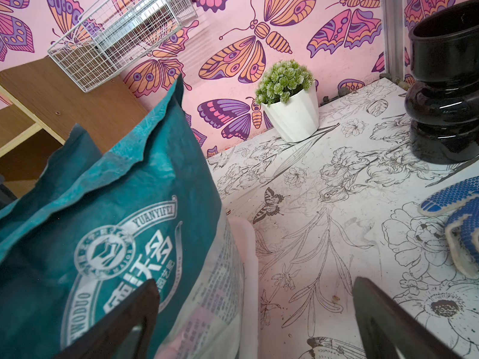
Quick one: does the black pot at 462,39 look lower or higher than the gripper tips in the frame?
In the frame, the black pot at 462,39 appears higher than the gripper tips.
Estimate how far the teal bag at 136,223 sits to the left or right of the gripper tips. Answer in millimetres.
69 millimetres to the left, more or less.
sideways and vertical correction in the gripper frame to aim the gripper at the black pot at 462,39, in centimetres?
The gripper should go 21.8 centimetres to the right and 11.4 centimetres up.
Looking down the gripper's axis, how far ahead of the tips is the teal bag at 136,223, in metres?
Still 0.029 metres.
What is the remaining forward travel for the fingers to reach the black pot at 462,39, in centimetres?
19.3 centimetres or so.
